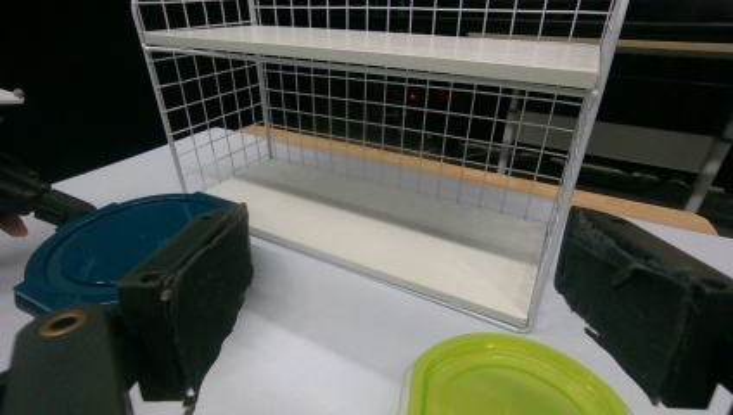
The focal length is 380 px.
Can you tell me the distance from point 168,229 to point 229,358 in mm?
130

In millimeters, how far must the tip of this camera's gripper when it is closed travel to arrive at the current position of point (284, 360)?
204

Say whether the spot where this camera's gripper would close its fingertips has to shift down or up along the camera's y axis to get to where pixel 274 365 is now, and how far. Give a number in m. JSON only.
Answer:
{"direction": "down", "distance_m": 0.108}

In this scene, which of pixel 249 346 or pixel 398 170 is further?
pixel 398 170

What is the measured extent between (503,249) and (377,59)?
22.2 cm

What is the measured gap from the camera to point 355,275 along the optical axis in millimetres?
354

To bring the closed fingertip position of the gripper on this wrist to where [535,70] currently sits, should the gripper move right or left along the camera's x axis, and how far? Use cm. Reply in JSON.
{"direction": "right", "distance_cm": 8.8}

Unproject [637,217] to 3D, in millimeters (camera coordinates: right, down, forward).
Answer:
(343, 13, 472)

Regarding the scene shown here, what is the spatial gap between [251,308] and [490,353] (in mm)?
196

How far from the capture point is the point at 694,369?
0.200ft

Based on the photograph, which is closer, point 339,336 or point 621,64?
point 339,336

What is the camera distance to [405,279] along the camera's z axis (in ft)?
1.089

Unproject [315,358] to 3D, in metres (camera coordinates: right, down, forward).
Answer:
(-0.037, 0.111, 0.275)

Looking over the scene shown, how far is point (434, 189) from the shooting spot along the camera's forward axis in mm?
499

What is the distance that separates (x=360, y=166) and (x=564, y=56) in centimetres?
34.7

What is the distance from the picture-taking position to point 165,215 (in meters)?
0.334

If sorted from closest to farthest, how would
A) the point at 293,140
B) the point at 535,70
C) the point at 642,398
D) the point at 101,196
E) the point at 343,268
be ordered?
the point at 535,70 < the point at 642,398 < the point at 343,268 < the point at 101,196 < the point at 293,140

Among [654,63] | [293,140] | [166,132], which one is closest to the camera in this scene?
[166,132]

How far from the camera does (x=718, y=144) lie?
4.609 ft

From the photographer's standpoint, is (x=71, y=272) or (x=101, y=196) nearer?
(x=71, y=272)

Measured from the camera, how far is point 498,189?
50.2 cm

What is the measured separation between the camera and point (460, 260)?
0.354m

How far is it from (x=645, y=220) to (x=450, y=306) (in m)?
0.326

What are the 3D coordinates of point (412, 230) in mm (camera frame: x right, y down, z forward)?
(49, 25, 396)

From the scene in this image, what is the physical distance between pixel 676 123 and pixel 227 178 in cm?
182.5

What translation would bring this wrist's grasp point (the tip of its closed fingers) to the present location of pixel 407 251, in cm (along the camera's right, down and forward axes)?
(3.1, 3.7, 25.4)

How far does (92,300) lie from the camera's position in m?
0.238
